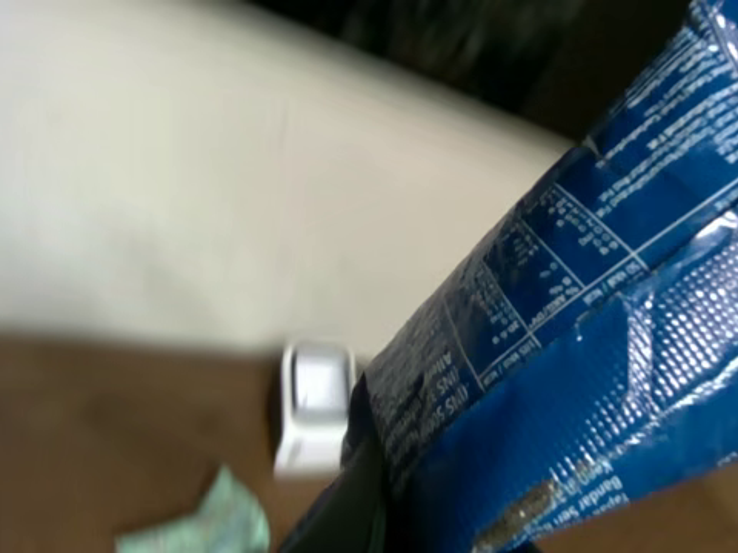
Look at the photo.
Between point [560, 178] and point [197, 404], how much farther out is the latter? (in inches) Just the number. -> 19.3
Answer this for the image: point [252, 66] closer to the camera than point [56, 327]? -> yes
What distance is point [628, 192] from the camera at? (in inches) Just the number. -> 2.5
Is point [149, 298] further away from the camera than point [698, 86]? -> yes
